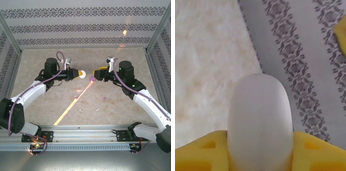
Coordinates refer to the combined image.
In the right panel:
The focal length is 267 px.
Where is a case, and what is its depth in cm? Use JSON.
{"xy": [256, 112], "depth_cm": 7.8}
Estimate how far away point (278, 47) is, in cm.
76.6
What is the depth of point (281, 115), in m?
0.080
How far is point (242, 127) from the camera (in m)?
0.075
